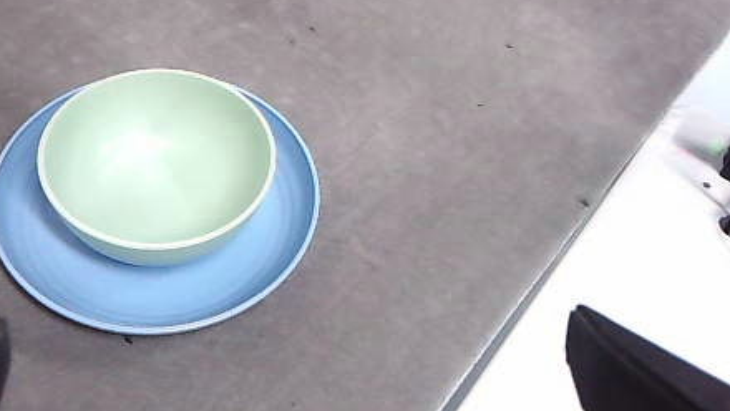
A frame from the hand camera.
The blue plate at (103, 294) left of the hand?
Yes
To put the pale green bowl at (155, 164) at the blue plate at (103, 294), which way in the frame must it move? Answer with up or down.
Down
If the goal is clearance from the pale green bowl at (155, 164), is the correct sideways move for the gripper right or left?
Right
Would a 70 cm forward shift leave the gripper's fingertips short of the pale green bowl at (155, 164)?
No
